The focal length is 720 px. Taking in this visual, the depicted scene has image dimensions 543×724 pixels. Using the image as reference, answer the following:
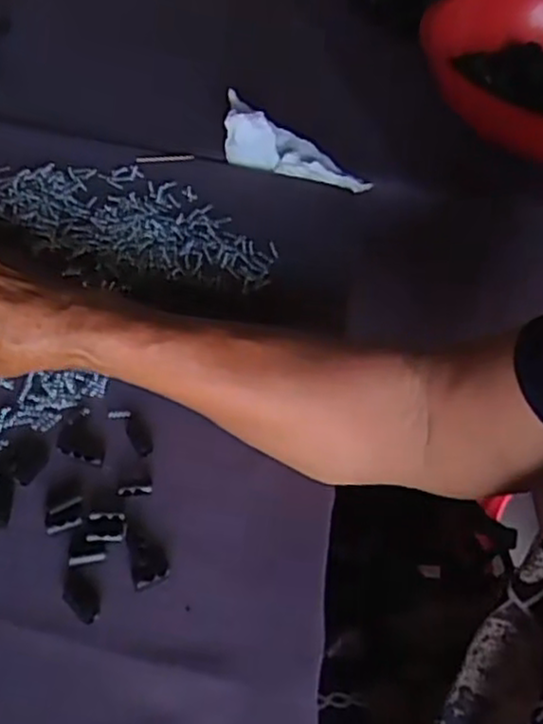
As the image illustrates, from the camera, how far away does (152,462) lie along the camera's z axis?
1.307ft

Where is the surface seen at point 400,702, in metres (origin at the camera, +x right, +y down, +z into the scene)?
(0.072, 0.191, 0.434)

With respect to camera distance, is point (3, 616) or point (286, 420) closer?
point (3, 616)

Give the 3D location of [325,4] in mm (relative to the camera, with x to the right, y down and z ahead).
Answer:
(61, -403, 791)

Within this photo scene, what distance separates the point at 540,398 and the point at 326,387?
0.105 meters

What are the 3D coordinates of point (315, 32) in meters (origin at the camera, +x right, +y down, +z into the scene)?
(0.049, -0.365, 0.779)

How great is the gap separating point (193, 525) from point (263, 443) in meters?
0.058

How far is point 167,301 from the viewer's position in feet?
1.551

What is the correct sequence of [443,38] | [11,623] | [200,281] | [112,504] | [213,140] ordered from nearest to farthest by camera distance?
[11,623]
[112,504]
[200,281]
[443,38]
[213,140]

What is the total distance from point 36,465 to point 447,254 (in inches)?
15.94

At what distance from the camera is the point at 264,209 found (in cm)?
60.7

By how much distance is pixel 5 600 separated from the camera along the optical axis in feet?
1.125

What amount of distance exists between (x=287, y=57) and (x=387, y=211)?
306 millimetres

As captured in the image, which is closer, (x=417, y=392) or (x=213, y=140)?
(x=417, y=392)

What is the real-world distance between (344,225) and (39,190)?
258 mm

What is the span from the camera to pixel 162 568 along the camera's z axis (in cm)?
36.1

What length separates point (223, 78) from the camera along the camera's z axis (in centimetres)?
84.8

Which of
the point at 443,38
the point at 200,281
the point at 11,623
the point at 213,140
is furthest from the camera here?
the point at 213,140

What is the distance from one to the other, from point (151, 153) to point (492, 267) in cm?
30.9

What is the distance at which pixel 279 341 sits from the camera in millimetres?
401

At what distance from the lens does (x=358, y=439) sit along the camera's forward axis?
39.2cm

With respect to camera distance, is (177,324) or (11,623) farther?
(177,324)

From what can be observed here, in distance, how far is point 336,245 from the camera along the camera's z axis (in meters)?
0.632
